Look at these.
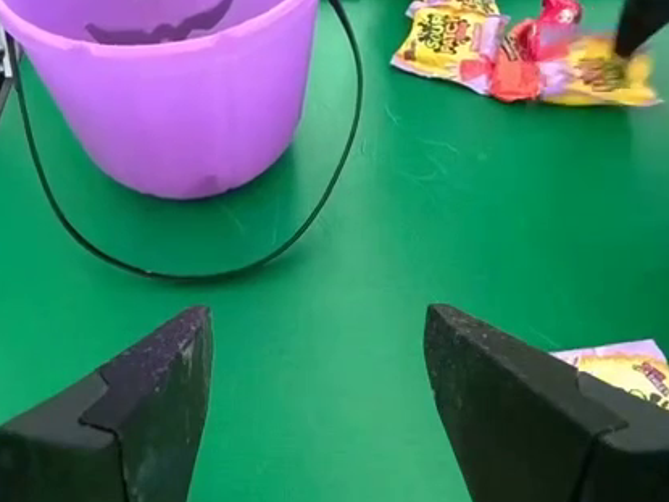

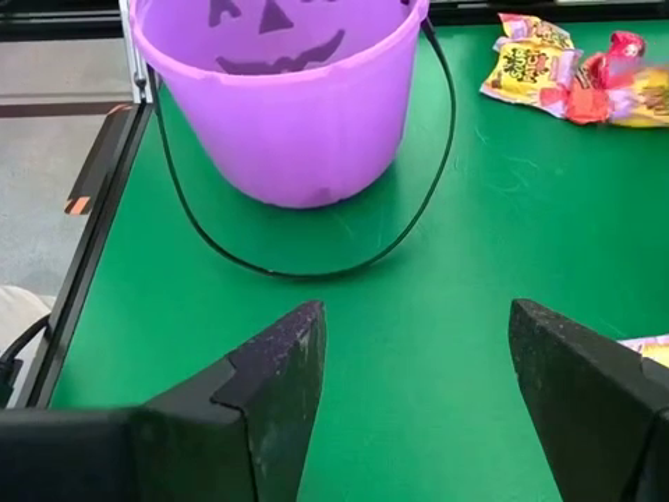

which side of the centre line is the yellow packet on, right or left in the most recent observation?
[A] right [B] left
A

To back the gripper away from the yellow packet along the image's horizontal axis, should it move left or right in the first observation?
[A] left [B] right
A

